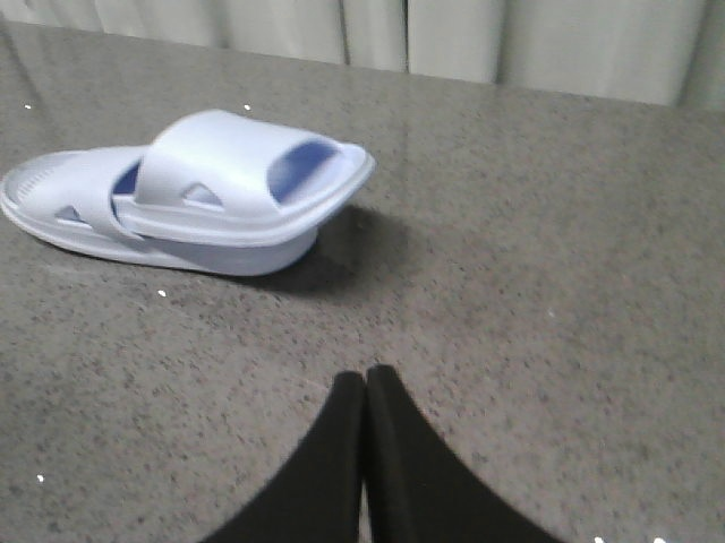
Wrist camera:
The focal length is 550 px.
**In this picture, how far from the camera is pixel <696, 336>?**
approximately 314 millimetres

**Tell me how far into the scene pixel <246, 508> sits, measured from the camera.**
approximately 69 millimetres

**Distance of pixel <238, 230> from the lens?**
approximately 317 millimetres

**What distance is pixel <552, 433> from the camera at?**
approximately 275 millimetres

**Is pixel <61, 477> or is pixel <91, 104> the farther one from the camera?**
pixel <91, 104>

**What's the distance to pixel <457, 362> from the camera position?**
approximately 311 millimetres

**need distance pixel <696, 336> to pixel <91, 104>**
approximately 586 millimetres

